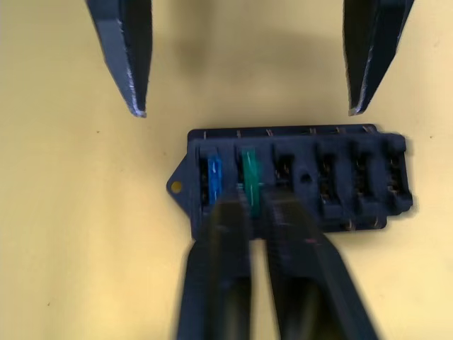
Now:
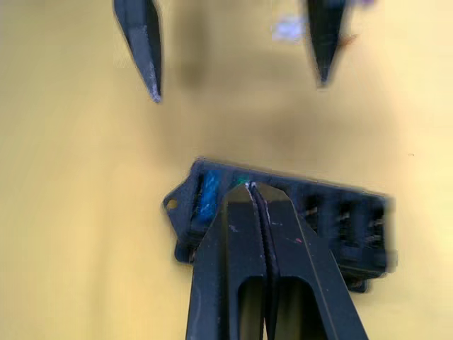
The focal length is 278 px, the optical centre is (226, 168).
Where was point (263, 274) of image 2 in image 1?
on the gripper
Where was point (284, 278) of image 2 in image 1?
on the gripper
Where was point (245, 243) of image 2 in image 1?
on the gripper
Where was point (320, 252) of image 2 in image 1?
on the gripper
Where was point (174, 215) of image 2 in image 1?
moved
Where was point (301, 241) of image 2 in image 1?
on the gripper
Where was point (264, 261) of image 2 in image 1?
on the gripper
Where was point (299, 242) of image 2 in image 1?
on the gripper
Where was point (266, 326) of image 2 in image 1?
on the gripper
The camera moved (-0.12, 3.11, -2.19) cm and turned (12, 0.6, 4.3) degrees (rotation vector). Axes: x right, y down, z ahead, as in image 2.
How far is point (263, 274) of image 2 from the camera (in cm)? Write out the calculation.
In image 1: it moves with the camera, so can't triangulate
Depth ≈ 5.8 cm
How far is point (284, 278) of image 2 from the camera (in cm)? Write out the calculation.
In image 1: it moves with the camera, so can't triangulate
Depth ≈ 5.7 cm
